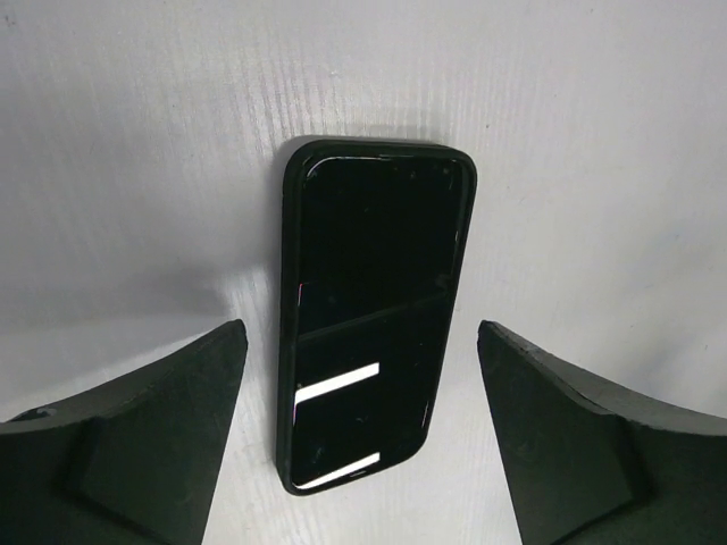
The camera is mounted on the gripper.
[INFO] fingertip distance (the phone near (x=375, y=312)): 2.7 centimeters.
